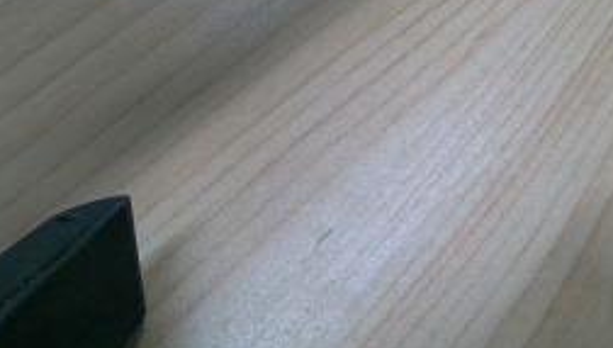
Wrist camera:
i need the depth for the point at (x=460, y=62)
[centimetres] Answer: about 14.1cm
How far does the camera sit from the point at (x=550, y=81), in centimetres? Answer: about 13.6cm
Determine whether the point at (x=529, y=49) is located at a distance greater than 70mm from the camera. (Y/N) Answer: Y
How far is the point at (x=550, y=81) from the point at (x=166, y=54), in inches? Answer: about 4.1in
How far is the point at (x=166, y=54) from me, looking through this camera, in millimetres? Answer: about 150mm
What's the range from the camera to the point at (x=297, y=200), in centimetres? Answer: about 12.6cm
